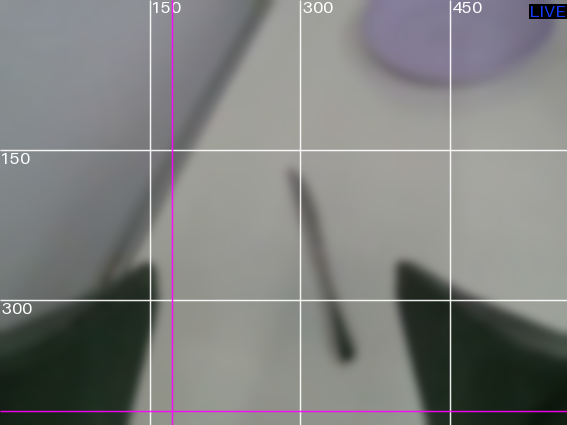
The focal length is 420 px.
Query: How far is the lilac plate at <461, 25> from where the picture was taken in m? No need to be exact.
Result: 0.48 m
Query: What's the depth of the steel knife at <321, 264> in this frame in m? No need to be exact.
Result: 0.34 m
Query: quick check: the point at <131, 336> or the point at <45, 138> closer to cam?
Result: the point at <131, 336>
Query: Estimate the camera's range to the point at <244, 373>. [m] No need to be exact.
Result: 0.31 m
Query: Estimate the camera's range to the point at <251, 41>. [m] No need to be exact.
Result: 0.55 m
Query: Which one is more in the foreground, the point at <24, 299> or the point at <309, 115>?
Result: the point at <24, 299>
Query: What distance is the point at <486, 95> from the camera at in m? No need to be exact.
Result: 0.42 m
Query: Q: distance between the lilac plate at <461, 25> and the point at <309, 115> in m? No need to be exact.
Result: 0.21 m
